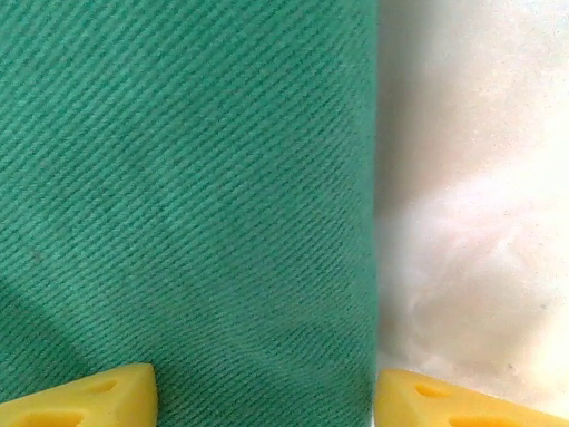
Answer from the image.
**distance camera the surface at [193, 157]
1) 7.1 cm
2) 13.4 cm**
1

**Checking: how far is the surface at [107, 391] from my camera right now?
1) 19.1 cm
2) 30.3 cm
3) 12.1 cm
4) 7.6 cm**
4

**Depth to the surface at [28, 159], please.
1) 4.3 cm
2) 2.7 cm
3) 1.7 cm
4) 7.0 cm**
4

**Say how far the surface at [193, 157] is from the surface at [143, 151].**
0.8 cm

